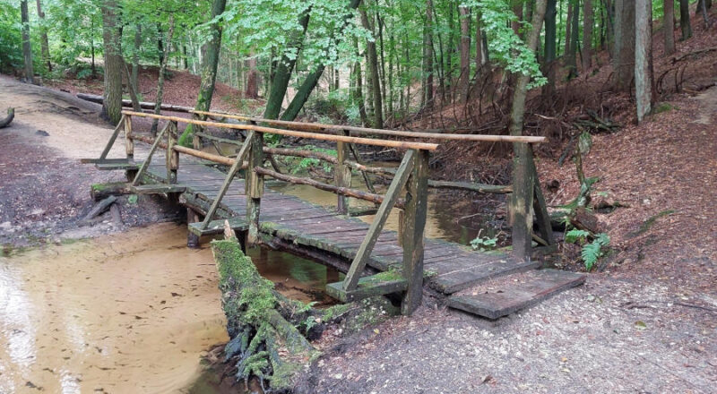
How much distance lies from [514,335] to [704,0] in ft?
69.1

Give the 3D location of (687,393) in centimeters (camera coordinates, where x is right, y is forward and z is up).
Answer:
(196, 310, -117)

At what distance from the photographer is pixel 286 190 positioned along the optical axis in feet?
44.3

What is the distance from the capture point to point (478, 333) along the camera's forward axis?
3947mm

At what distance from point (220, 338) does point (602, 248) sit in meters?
4.52

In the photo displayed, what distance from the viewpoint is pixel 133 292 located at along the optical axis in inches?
270

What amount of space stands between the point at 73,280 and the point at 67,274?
337 millimetres

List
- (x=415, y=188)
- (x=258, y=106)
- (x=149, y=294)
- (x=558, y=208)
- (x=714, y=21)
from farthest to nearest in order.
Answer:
(x=258, y=106) → (x=714, y=21) → (x=558, y=208) → (x=149, y=294) → (x=415, y=188)

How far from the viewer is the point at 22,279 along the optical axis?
286 inches

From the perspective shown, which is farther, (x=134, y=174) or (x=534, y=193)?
(x=134, y=174)

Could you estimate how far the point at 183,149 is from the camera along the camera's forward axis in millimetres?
8453

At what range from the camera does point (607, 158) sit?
393 inches

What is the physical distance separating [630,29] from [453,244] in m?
9.28

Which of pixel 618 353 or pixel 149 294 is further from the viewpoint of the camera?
pixel 149 294

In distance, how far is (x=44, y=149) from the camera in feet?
42.7

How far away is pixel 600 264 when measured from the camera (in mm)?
5941

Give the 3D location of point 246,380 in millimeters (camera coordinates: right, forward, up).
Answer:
(-943, 4379, -1536)

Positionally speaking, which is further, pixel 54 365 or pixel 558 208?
pixel 558 208

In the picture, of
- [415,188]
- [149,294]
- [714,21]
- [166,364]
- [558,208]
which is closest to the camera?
[415,188]

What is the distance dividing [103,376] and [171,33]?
12808 mm

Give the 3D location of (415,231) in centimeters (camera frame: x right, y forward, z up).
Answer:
(46, 426, -28)

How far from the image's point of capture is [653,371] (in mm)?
3346

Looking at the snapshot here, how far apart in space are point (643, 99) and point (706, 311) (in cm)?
771
